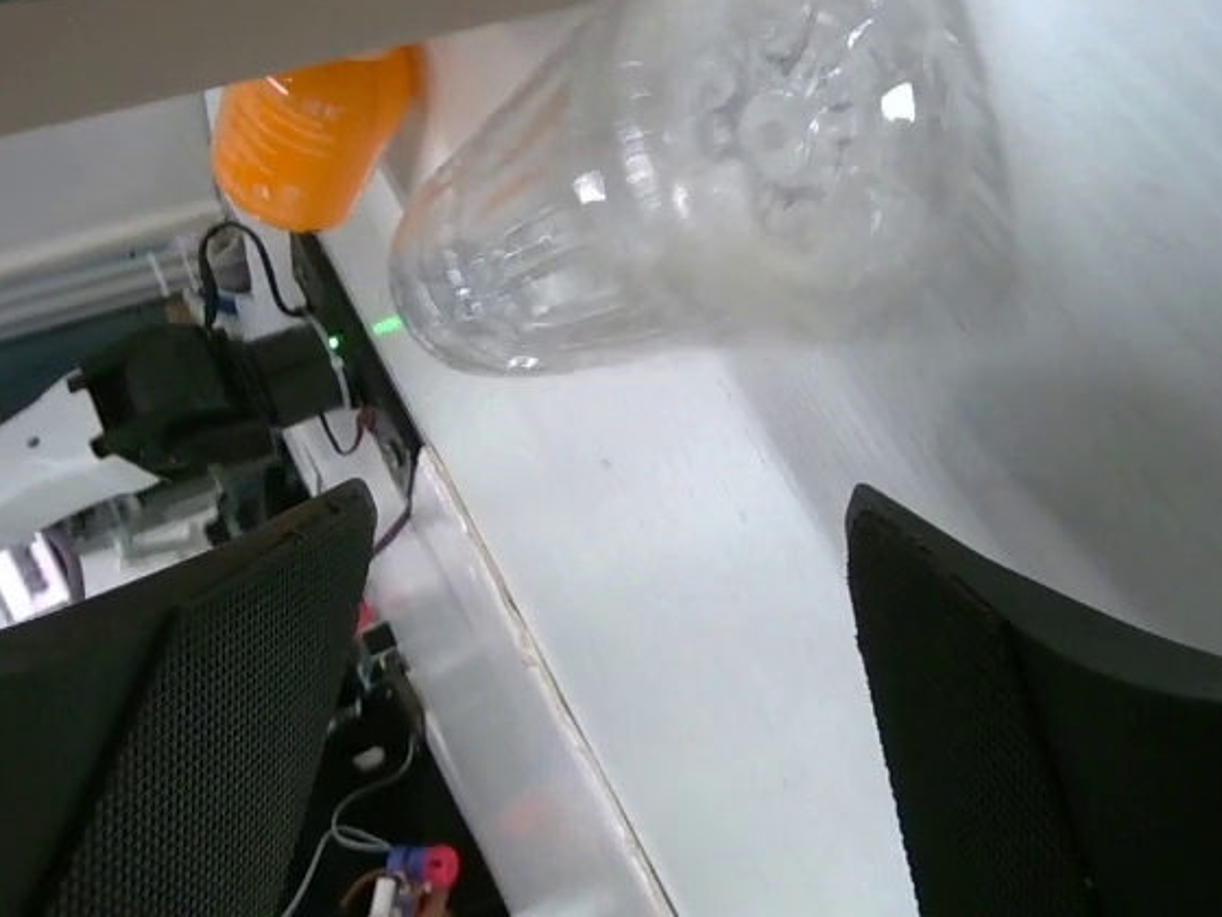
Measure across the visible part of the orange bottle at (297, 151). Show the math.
Real size ≈ 7.3 cm
Edge pixels: (214, 170), (393, 131)
Apparent size = √((393 - 214)² + (170 - 131)²) = 183 px
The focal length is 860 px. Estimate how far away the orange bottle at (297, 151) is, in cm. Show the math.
Distance from the camera = focal length · real size / apparent size = 860 · 7.3 / 183 = 34.3 cm
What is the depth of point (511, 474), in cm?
40.9
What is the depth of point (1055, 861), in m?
0.073
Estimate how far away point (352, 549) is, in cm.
13.9
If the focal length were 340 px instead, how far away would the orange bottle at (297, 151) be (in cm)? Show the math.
Distance from the camera = focal length · real size / apparent size = 340 · 7.3 / 183 = 13.6 cm
